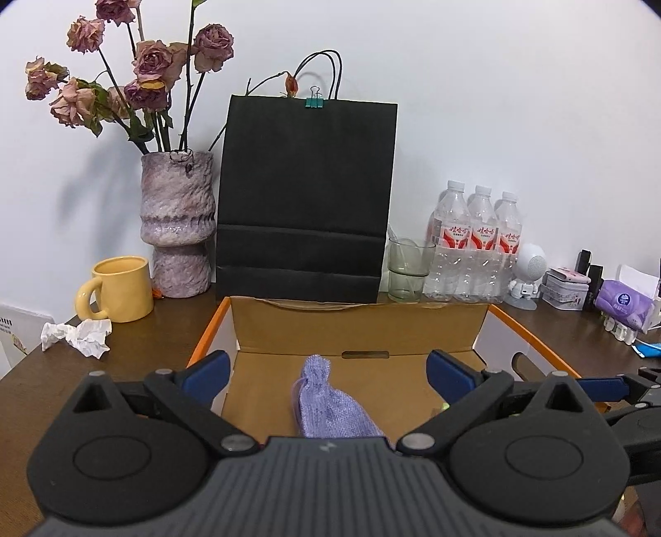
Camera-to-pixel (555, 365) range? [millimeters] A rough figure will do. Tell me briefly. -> Pixel (555, 365) sits about 233 millimeters away.
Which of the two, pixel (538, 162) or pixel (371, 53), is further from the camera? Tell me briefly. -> It would be pixel (538, 162).
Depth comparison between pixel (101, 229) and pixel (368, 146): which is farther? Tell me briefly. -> I'd go with pixel (101, 229).
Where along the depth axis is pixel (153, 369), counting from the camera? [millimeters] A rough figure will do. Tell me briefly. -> That's 291 millimeters.
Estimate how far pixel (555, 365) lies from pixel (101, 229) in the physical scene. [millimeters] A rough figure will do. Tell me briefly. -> Roughly 802 millimeters in a straight line.
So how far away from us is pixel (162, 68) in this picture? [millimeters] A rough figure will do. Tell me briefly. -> The camera is 278 millimeters from pixel (162, 68).
